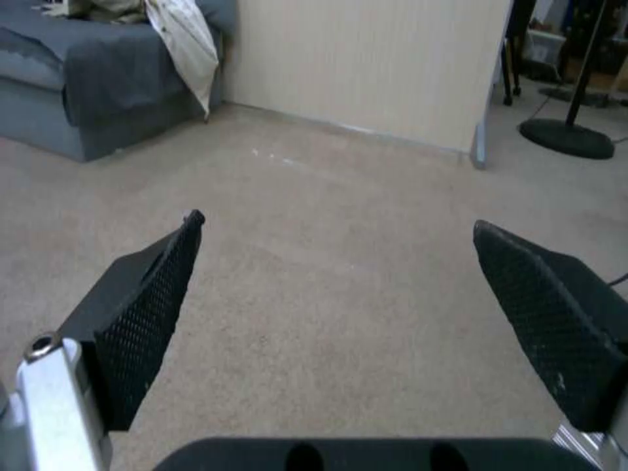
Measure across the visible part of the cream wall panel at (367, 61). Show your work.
True size ≈ 108.5 cm
Edge pixels: (232, 40), (493, 82)
Apparent size = √((493 − 232)² + (82 − 40)²) = 264 px
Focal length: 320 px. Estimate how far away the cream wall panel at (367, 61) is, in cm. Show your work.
Depth = focal length × true size ÷ apparent size = 320 × 108.5 ÷ 264 = 131.5 cm
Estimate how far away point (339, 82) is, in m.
1.34
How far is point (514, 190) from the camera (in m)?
1.06
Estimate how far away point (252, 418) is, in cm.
41.1
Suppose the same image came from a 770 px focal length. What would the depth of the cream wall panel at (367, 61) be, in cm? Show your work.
Depth = focal length × true size ÷ apparent size = 770 × 108.5 ÷ 264 = 316.5 cm
